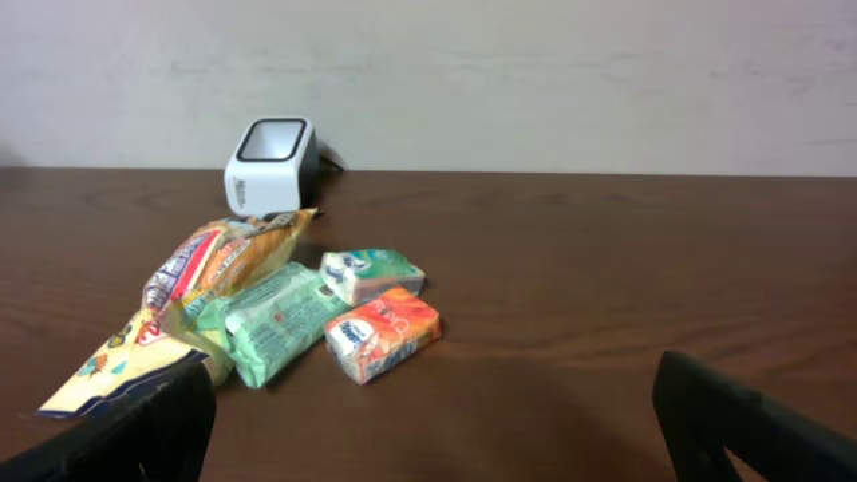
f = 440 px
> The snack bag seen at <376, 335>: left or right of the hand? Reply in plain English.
I'd say left.
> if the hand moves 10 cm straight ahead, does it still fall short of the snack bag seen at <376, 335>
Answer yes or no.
Yes.
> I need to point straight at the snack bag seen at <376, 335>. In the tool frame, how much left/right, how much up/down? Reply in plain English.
Shift 3.4 cm to the left and 11.2 cm down.
